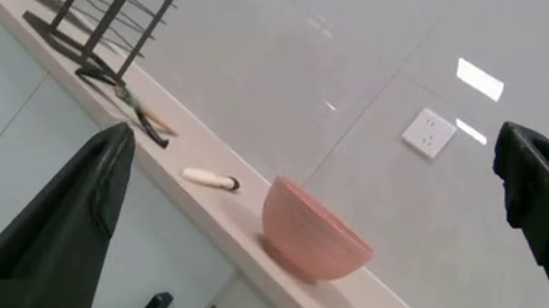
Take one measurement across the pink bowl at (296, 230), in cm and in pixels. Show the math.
Real size ~ 12.1 cm
Opposite edges: (264, 203), (347, 274)
Size in pixels = sqrt((347 - 264)**2 + (274 - 203)**2) = 109 px
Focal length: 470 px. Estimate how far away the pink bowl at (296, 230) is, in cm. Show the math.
Distance from the camera = focal length * real size / size in pixels = 470 * 12.1 / 109 = 52.2 cm
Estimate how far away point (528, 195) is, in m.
0.107
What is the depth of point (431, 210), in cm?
97.5
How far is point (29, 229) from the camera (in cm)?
8.4
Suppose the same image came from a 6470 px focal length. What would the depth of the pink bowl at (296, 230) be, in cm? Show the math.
Distance from the camera = focal length * real size / size in pixels = 6470 * 12.1 / 109 = 718.2 cm
